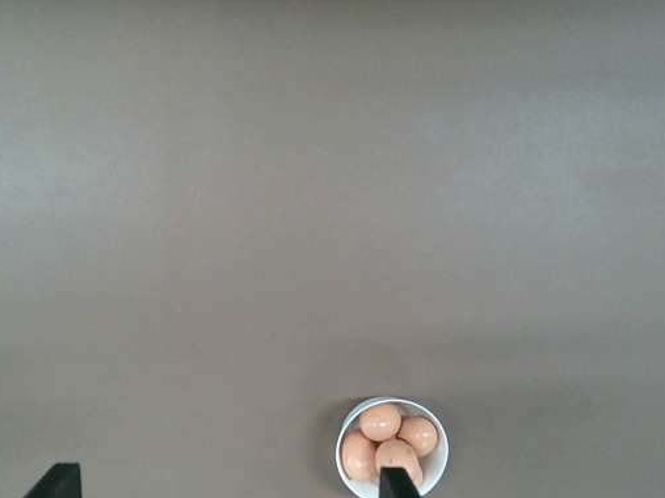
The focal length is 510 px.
the orange-brown egg at <357, 448> how wide
A) 3.4 centimetres B) 6.5 centimetres C) 12.2 centimetres D) 1.8 centimetres
A
What distance separates the bowl at <436, 461> from the camera?
A) 13.8 centimetres B) 21.8 centimetres C) 54.5 centimetres D) 34.5 centimetres
C
how long is the orange-brown egg at <357, 448>
A) 4.9 centimetres B) 2.9 centimetres
A
In this picture, how far from the camera is the orange-brown egg at <357, 448>?
A) 37.5 centimetres B) 53.5 centimetres
B
